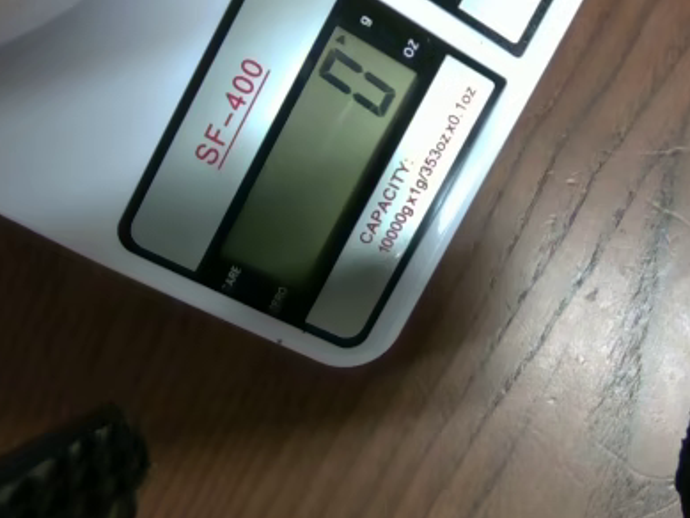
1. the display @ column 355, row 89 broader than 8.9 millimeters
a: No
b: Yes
b
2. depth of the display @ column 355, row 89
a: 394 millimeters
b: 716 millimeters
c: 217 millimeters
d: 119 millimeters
d
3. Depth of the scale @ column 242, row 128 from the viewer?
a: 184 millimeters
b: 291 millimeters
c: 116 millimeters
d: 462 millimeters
c
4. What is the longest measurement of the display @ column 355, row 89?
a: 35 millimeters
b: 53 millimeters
b
